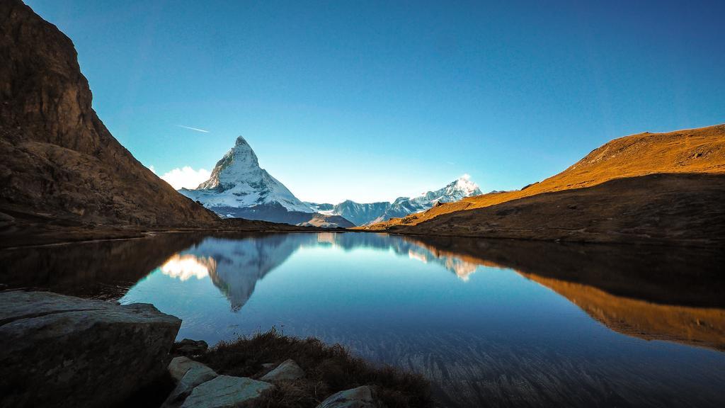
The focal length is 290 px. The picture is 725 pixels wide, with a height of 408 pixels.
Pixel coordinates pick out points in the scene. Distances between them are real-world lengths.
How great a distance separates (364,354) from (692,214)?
103802 millimetres

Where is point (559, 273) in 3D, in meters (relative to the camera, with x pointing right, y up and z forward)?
(24.19, -8.55, 36.12)

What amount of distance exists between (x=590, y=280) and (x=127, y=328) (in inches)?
1538

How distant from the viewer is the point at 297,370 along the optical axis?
9.67m

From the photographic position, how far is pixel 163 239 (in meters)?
76.8

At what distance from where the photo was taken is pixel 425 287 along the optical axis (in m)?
30.4

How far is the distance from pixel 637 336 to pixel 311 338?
1762cm

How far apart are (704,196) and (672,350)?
10131 centimetres

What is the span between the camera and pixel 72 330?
655cm

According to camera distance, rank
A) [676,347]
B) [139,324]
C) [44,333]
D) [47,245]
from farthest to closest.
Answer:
1. [47,245]
2. [676,347]
3. [139,324]
4. [44,333]

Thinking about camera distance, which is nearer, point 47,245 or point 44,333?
point 44,333

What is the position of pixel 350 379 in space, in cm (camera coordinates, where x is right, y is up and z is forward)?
(-40, -601, 1010)

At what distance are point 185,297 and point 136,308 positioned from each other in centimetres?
1473

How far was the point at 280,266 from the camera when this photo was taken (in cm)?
4394

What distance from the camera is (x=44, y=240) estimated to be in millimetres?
48188

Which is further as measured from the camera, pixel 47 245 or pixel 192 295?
pixel 47 245

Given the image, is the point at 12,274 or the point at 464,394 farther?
the point at 12,274

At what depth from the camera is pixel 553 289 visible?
28.1 m

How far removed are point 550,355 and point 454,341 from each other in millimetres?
4332

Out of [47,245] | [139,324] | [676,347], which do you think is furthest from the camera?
[47,245]

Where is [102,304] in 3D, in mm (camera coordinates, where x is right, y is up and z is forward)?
(-8020, -3088, 9078)

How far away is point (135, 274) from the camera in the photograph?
97.9ft

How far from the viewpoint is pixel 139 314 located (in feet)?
30.2
